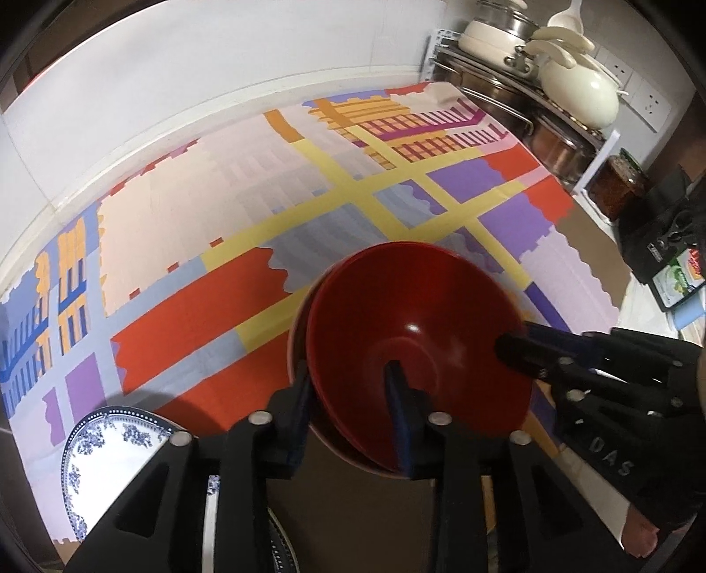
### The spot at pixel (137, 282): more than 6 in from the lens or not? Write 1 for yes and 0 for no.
1

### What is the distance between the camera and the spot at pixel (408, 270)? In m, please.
0.145 m

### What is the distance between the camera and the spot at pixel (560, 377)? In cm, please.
7.9 cm

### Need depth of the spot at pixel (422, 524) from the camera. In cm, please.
13.6 cm

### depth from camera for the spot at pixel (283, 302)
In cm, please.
20.3 cm

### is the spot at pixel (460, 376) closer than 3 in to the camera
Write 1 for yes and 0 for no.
0

